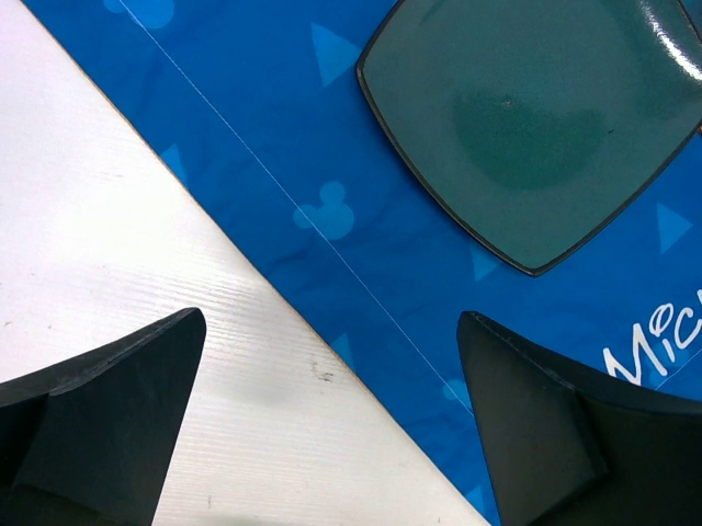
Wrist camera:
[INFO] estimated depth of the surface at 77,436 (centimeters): 8.0
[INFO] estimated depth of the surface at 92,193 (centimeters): 24.8
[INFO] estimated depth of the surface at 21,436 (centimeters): 6.7
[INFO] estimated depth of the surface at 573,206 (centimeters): 26.6
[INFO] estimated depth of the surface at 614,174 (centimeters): 26.7
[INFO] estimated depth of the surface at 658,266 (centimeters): 29.7
